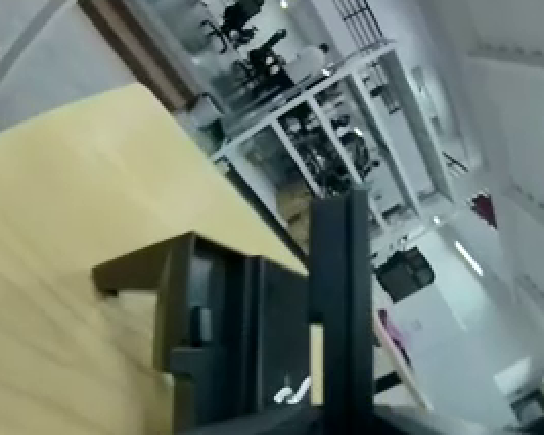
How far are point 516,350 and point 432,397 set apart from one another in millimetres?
3896

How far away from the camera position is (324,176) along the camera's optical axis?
2856mm

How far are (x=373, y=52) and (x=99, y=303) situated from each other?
2.680 meters

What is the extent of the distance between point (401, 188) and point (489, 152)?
134.1cm

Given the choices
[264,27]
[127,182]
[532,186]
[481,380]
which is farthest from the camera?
[264,27]

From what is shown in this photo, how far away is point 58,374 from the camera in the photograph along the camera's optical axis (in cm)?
13.9

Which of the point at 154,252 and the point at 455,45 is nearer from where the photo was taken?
the point at 154,252

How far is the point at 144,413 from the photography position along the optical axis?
0.164 m

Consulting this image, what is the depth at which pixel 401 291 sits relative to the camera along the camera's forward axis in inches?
86.70

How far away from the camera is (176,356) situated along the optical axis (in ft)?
0.437

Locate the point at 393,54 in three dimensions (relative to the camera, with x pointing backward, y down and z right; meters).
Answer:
(-2.325, -1.393, 0.951)

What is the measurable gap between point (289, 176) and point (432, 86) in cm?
665.2

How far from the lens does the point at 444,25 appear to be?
261.0 centimetres

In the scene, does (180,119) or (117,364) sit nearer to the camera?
(117,364)

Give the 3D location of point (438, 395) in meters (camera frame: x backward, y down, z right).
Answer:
(-0.857, 0.620, 0.566)

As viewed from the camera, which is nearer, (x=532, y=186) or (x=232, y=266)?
(x=232, y=266)

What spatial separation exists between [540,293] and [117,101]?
5218 mm

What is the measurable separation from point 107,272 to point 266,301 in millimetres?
104

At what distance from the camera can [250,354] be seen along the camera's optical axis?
0.158 m

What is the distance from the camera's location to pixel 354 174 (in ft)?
9.317

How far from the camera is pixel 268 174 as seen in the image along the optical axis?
3.225 m

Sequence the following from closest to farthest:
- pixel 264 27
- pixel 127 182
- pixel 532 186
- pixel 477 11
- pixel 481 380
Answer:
pixel 127 182, pixel 481 380, pixel 477 11, pixel 532 186, pixel 264 27

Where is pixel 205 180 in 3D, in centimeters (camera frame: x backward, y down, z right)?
(-43.4, -5.1, -9.2)
